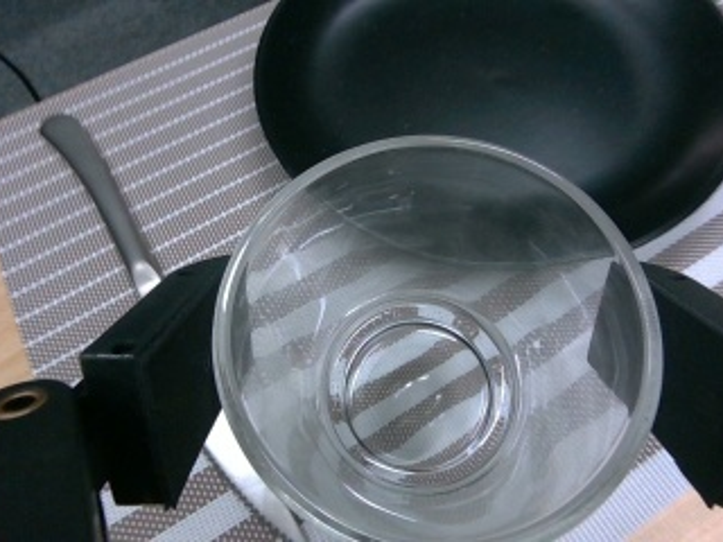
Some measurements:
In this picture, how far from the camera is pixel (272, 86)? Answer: 8.6 inches
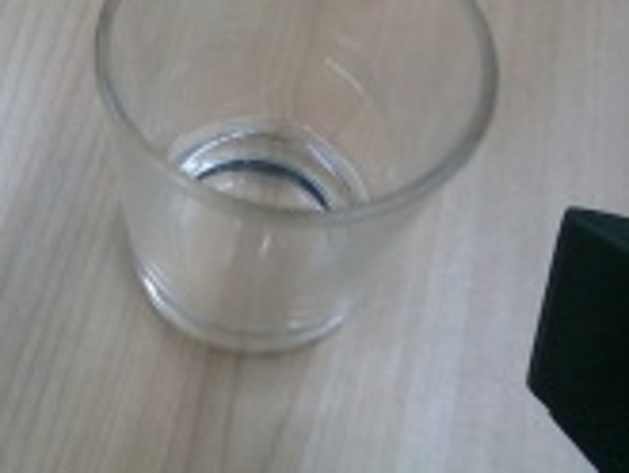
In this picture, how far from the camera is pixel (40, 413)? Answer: 7.8 inches
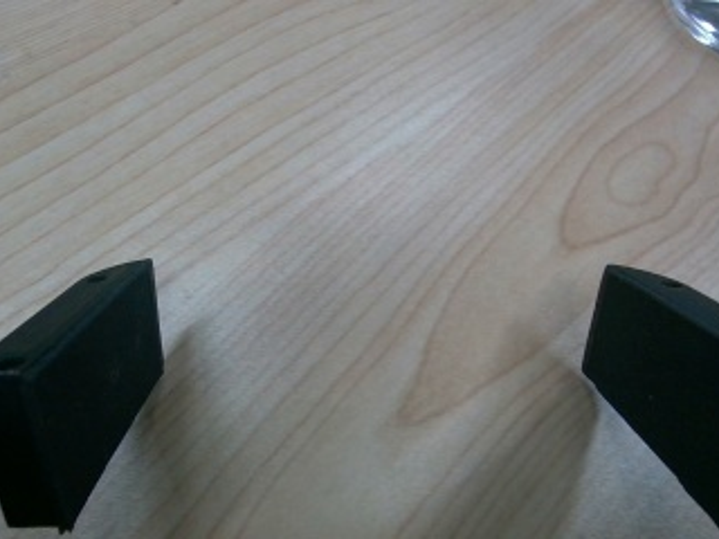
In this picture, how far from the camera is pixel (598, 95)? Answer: 5.5 inches
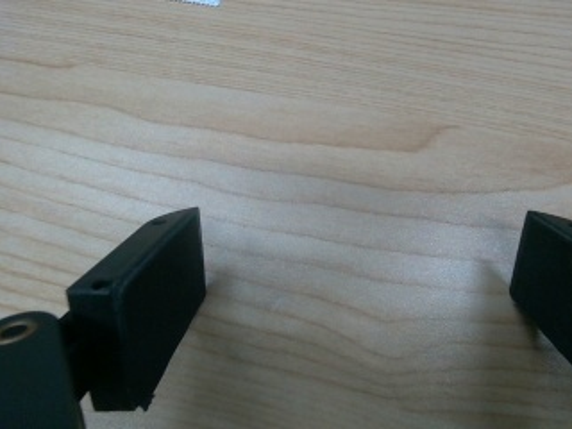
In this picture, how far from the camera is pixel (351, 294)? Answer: 5.4 inches
